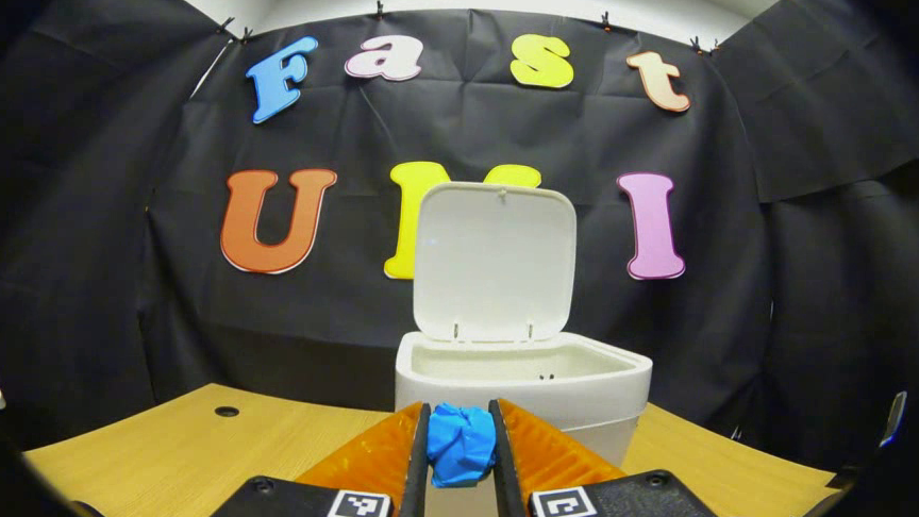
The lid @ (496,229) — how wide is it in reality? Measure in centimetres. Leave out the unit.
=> 17.8
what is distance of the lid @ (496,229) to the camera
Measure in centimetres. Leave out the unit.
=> 35.9
